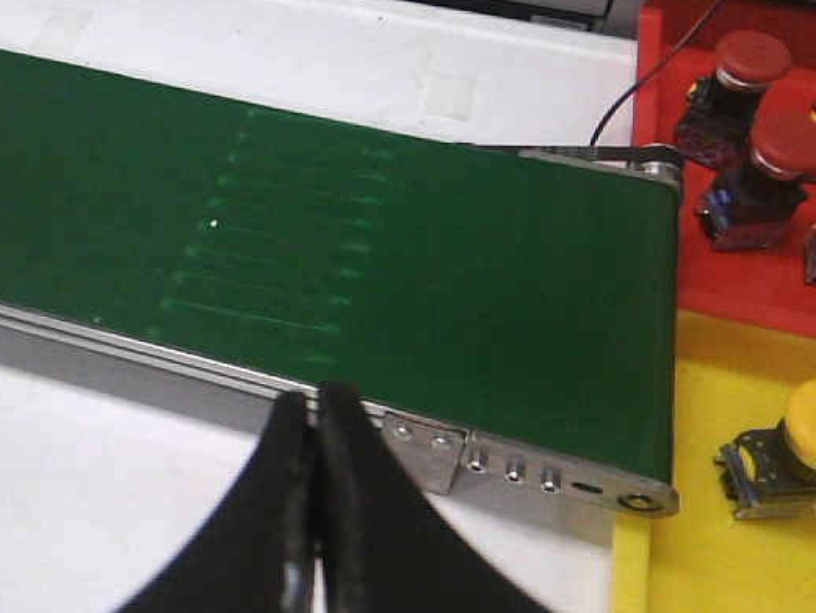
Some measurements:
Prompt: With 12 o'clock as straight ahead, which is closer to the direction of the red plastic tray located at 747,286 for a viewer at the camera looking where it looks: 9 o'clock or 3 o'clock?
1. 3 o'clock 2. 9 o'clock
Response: 1. 3 o'clock

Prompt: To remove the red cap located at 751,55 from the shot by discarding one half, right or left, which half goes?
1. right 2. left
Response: 1. right

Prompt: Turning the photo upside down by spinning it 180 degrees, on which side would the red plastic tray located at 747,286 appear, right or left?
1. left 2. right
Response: 1. left

